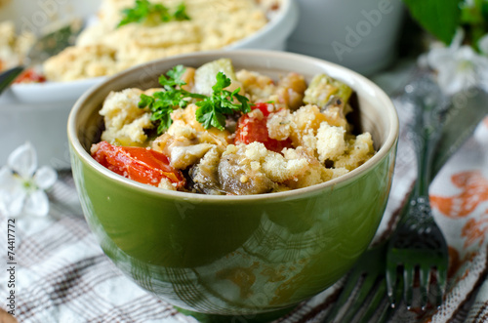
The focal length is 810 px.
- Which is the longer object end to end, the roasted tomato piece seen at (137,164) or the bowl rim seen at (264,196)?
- the bowl rim
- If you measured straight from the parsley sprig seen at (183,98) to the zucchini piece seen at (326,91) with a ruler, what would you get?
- 6.3cm
